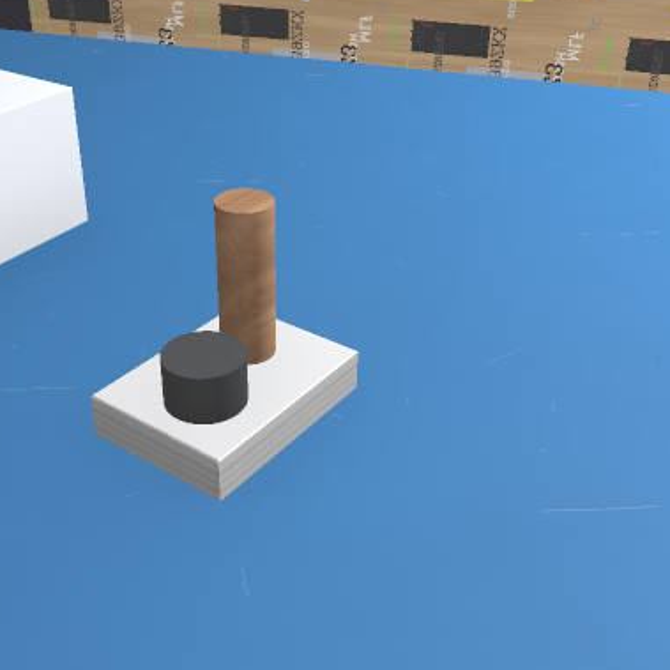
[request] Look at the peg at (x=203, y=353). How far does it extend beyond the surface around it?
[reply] about 0.017 metres
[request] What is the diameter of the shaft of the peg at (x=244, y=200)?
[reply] about 0.019 metres
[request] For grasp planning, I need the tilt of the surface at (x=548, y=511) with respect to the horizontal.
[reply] about 0°
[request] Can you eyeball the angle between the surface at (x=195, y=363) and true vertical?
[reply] about 90°
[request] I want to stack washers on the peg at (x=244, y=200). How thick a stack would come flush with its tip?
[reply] about 0.057 metres
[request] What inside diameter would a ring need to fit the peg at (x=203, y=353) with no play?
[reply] about 0.027 metres
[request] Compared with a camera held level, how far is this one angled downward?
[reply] about 32°
